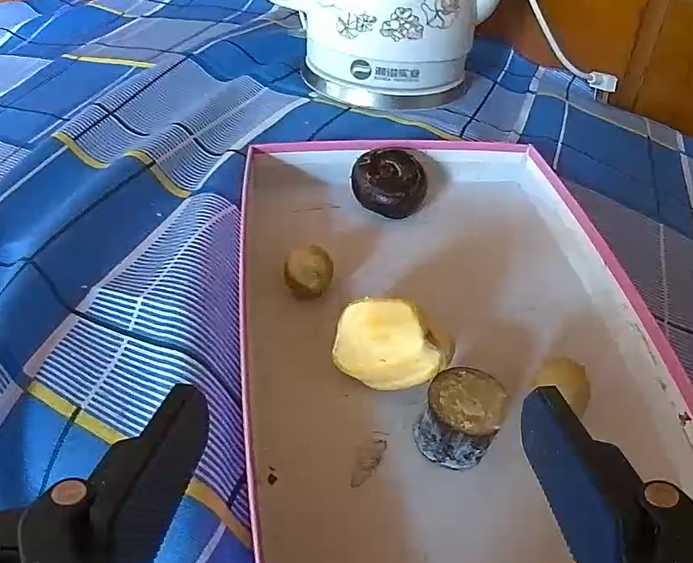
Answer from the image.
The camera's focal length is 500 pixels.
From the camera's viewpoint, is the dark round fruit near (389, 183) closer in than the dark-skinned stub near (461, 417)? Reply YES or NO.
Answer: NO
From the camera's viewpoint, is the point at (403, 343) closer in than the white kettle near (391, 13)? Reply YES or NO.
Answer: YES
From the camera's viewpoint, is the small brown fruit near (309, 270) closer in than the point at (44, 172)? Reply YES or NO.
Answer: YES
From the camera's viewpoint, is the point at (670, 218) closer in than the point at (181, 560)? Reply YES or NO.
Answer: NO
